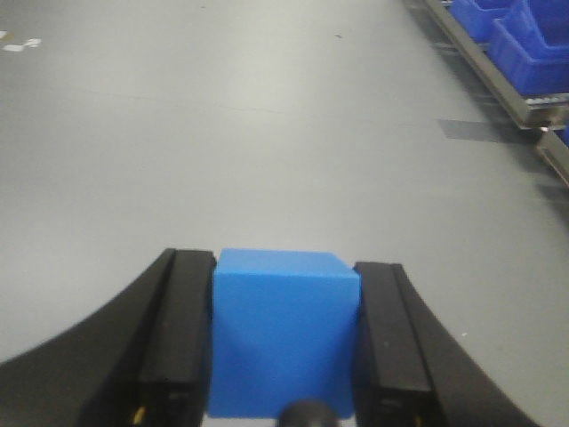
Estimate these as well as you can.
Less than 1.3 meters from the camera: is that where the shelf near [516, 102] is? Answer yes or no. No
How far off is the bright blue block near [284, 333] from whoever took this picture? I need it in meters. 0.11
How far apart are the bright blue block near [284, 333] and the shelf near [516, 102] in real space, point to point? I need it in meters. 1.91
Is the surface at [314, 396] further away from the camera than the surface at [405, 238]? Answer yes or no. No
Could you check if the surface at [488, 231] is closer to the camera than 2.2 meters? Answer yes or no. Yes
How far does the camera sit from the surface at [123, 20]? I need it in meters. 2.05
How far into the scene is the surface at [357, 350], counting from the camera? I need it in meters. 0.10
